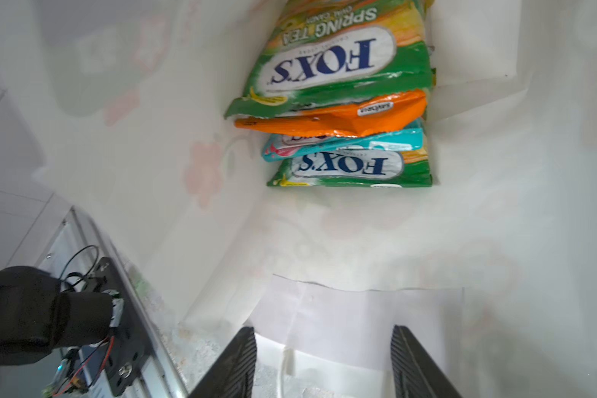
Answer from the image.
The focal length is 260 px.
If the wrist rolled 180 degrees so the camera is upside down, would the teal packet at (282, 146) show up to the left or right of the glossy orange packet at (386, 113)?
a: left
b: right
b

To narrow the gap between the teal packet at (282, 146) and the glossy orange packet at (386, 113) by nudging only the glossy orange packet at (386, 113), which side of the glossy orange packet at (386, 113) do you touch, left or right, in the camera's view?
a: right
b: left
a

